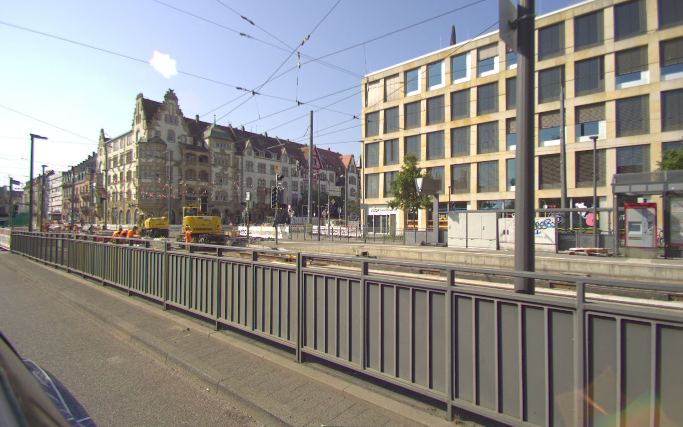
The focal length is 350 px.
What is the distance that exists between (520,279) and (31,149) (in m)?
17.8

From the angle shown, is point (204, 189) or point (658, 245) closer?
point (658, 245)

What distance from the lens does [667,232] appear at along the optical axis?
12.5 m

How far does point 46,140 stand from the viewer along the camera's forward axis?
14.1 meters

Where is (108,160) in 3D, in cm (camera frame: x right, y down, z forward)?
(-4966, -1092, 7738)

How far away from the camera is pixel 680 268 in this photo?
9.23 meters

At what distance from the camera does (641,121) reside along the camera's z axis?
27014mm

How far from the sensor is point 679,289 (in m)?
8.64

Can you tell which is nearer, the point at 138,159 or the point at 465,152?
the point at 465,152

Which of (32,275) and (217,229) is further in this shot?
(217,229)

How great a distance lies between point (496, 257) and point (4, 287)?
13671 millimetres

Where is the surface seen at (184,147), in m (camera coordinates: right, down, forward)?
(-29.05, -12.11, 68.14)

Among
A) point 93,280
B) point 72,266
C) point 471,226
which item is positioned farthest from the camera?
point 471,226

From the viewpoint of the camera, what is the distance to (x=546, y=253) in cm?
1424

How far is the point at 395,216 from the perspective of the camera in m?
34.8

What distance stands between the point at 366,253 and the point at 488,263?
5025mm

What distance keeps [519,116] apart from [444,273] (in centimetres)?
943

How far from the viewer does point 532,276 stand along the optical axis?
1062cm

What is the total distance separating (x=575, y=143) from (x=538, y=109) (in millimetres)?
33456

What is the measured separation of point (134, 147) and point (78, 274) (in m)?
67.6

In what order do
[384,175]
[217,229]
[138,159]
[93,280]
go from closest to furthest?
[93,280], [217,229], [384,175], [138,159]

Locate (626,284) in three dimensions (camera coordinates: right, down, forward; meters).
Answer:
(7.52, 1.83, 9.20)

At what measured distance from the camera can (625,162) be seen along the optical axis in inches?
1084
